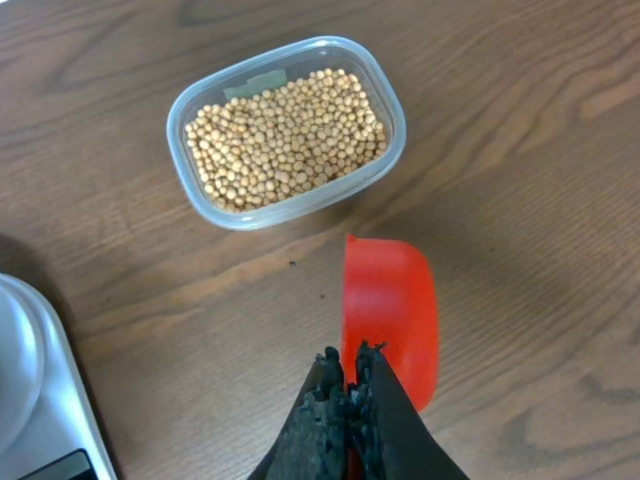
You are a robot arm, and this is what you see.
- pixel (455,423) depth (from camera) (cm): 32.0
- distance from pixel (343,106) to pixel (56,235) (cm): 25.6
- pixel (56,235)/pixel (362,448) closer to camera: pixel (362,448)
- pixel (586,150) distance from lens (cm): 37.2
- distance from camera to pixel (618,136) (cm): 37.5
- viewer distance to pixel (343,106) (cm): 32.9
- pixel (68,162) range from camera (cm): 37.8
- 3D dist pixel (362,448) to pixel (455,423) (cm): 29.4
